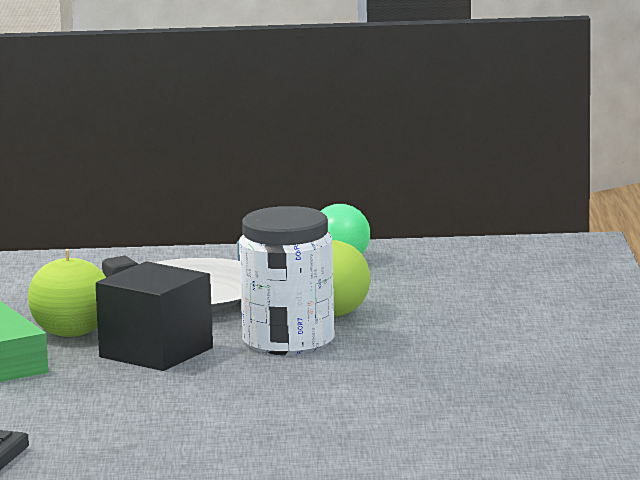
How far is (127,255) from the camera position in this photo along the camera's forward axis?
261.7cm

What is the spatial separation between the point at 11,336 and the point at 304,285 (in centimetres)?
25.7

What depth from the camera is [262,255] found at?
2.29 meters

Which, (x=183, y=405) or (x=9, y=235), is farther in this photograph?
(x=9, y=235)

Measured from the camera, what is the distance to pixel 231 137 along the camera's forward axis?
116.80 inches

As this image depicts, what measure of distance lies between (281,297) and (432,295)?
0.731 feet

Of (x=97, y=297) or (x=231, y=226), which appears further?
(x=231, y=226)

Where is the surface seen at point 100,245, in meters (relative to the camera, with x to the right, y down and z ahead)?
(-0.249, 0.006, 2.999)

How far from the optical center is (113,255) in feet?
8.59

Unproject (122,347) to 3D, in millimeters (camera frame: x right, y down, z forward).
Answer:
(-172, 94, 2304)

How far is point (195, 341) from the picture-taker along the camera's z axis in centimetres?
231.5

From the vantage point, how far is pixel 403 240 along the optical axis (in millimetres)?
2643

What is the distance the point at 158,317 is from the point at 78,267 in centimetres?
12.3

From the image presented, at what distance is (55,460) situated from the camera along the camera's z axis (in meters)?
2.09

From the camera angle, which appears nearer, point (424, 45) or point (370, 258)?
point (370, 258)

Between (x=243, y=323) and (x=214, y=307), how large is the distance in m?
0.10

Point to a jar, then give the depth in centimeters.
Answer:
[286,280], 229.0 centimeters

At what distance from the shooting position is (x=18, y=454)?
209.7cm
